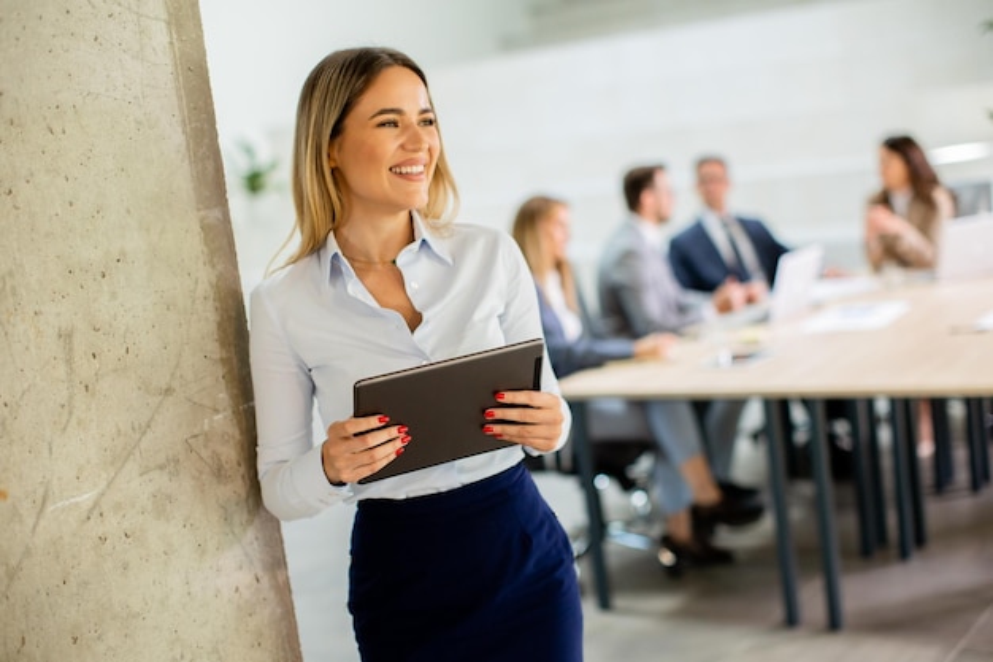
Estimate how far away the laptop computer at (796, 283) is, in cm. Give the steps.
Opposite edges: (820, 245), (772, 322)
Real size ≈ 35.9 cm
Size in the image = √((820 − 772)² + (322 − 245)²) = 91 px
Focal length ≈ 1190 px
Distance from the camera = focal length × real size / size in the image = 1190 × 35.9 / 91 = 469.5 cm
